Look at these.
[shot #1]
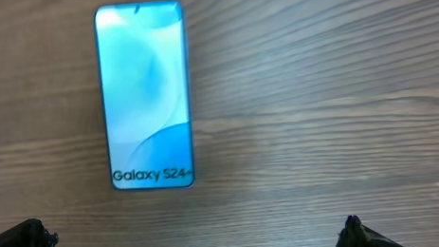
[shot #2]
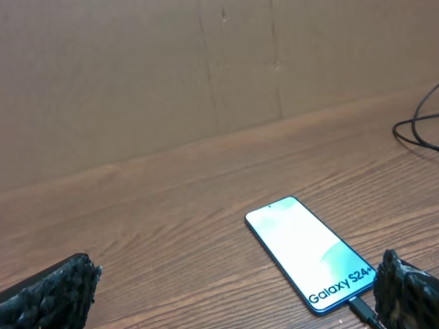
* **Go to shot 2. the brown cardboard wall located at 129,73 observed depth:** 0.56 metres
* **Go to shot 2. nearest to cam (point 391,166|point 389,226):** point 389,226
